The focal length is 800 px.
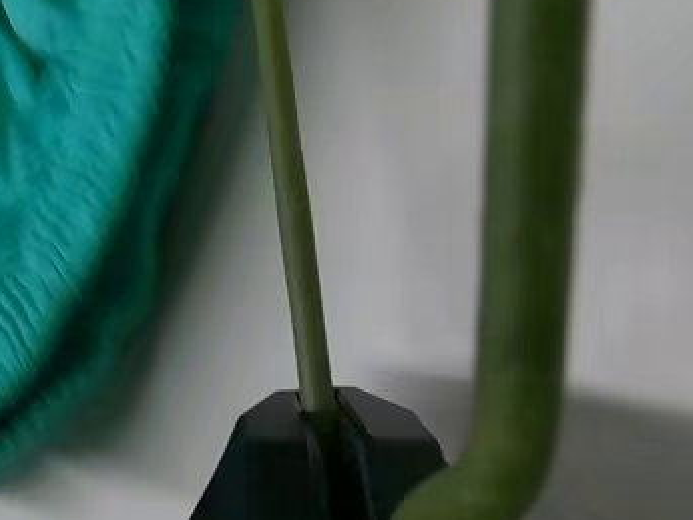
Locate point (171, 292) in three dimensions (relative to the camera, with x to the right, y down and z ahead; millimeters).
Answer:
(-30, 5, 133)

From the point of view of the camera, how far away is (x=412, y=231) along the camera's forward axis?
0.113m

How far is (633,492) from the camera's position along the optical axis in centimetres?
10.0

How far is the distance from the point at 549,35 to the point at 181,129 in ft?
0.204

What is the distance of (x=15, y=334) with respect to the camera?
0.130 metres

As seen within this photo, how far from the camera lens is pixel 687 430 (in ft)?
0.323

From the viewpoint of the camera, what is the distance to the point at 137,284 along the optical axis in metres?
0.129

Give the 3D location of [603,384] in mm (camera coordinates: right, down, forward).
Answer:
(32, 16, 103)

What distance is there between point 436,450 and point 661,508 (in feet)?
0.129

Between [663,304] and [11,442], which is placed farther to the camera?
[11,442]

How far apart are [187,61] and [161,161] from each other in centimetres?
1.6

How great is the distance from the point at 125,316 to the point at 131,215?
0.017 metres

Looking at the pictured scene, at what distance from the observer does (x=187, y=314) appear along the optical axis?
0.131 meters

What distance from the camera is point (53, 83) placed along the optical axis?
13.0 cm

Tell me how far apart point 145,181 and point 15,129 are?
0.029 m

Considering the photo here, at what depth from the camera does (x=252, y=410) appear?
0.083 m

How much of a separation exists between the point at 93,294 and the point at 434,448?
7.6cm

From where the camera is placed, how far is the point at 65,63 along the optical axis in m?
0.129

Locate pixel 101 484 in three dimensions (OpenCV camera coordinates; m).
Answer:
(-0.046, 0.043, 0.143)

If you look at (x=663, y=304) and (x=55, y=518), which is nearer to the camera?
(x=663, y=304)
